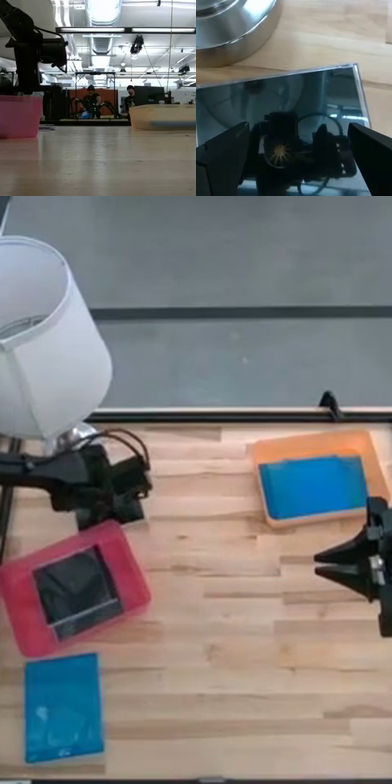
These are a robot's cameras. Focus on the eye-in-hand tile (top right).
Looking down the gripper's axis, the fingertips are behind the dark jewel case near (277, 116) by 1.6 inches.
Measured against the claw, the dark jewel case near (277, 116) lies left.
